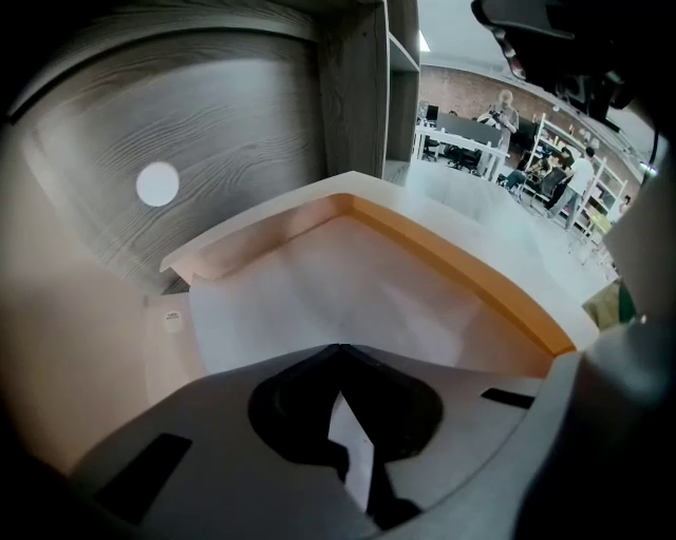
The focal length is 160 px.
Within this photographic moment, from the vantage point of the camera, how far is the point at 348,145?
0.775 feet

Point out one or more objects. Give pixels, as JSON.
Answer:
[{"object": "orange-edged wall", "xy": [465, 275]}]

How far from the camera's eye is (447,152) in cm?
262.3

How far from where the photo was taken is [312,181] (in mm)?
279

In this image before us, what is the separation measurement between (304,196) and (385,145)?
173 millimetres

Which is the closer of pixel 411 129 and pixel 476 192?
pixel 476 192

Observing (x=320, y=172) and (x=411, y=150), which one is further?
(x=411, y=150)

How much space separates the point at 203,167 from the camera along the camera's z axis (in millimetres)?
133

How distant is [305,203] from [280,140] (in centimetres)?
14.8

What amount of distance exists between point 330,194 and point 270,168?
5.09 inches

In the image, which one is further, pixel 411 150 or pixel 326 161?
pixel 411 150

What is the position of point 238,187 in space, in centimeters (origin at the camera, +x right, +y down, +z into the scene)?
(-13.3, -10.9, 18.0)

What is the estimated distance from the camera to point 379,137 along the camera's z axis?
0.204 meters

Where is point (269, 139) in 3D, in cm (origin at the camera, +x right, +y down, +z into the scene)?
(-9.7, -18.4, 18.1)

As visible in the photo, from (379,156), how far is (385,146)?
0.019 meters

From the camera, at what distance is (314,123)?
219mm

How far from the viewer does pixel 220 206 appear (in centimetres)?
17.1

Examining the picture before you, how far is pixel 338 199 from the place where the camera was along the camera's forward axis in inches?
6.22
